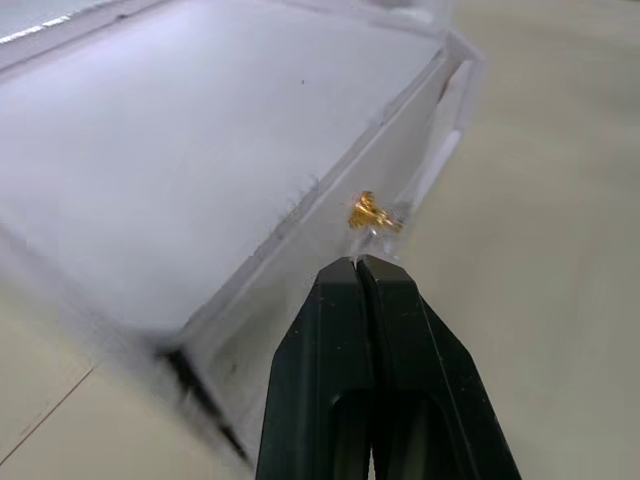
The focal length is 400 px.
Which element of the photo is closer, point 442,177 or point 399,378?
point 399,378

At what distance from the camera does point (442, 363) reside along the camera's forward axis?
0.061 meters

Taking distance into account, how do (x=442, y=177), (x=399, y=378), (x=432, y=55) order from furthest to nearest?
(x=442, y=177), (x=432, y=55), (x=399, y=378)

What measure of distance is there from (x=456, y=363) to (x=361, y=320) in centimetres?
1.6

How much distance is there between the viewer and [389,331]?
6.4 cm

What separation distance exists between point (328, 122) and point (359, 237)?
0.041 metres

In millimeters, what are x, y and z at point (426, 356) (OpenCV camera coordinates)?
(16, 18, 62)

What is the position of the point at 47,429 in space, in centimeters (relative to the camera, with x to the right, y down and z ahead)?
(-13.3, 9.2, 19.1)

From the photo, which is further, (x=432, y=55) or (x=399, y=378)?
(x=432, y=55)

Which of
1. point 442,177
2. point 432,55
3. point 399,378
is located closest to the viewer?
point 399,378

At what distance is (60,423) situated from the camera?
0.631ft

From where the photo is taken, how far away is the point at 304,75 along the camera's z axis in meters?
0.162

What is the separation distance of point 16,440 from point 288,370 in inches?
8.09

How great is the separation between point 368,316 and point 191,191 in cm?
6.8

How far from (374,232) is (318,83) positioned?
0.065 m

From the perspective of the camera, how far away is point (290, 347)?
65 mm

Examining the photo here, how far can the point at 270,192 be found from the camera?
0.110m

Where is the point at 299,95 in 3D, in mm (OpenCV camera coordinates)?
(-8, -55, 152)

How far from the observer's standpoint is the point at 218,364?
0.295 feet

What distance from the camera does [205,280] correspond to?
9.0 centimetres

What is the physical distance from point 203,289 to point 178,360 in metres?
0.016

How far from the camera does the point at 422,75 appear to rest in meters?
0.157
